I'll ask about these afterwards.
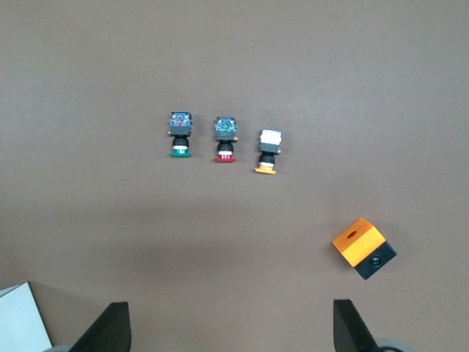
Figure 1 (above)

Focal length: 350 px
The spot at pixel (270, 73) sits 63 cm from the camera.
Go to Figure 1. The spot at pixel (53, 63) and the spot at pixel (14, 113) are 12 cm apart.
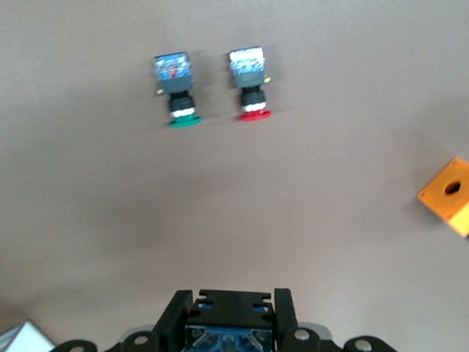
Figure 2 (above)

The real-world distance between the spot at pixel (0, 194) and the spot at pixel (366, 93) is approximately 48 cm.
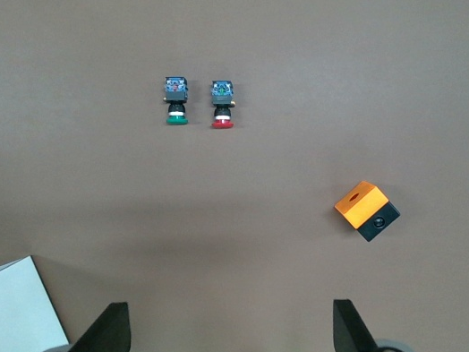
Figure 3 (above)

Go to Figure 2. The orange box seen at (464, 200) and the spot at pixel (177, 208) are 36 cm apart.
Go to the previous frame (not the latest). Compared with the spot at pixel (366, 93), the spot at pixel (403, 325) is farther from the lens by 14 cm.
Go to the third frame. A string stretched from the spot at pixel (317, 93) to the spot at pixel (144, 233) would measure 41 cm.
